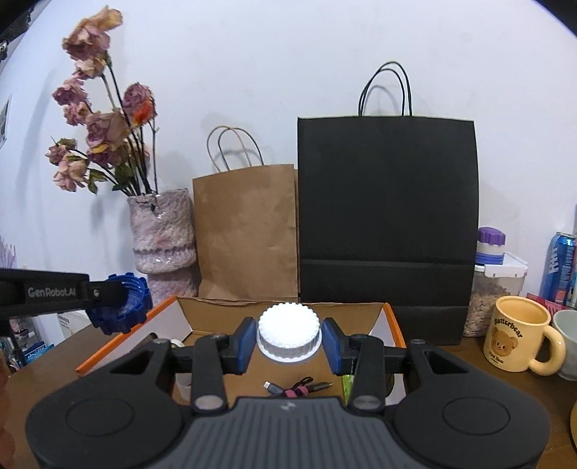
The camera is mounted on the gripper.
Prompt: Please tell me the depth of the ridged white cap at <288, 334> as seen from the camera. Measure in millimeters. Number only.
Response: 131

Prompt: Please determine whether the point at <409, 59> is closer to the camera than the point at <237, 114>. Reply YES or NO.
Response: YES

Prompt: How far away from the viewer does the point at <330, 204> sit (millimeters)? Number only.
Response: 350

